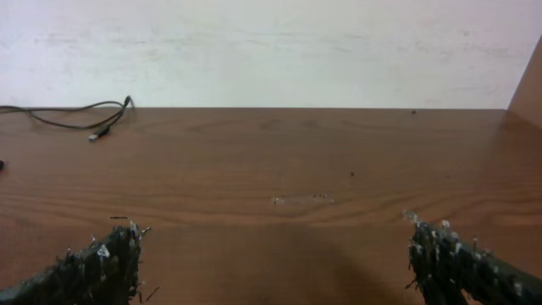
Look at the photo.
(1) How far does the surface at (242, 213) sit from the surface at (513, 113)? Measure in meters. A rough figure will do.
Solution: 0.66 meters.
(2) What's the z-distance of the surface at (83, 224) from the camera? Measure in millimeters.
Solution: 322 millimeters.
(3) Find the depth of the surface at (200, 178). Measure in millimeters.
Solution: 400 millimeters.
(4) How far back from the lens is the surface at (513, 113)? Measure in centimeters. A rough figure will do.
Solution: 61 centimeters.
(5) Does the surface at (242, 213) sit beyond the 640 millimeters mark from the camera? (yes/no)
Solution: No.
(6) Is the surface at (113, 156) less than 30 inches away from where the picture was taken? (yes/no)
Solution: Yes.
